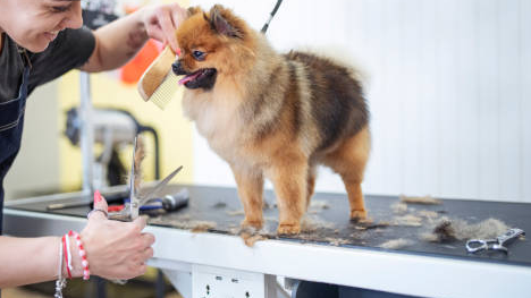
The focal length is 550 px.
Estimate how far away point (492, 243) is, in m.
0.838
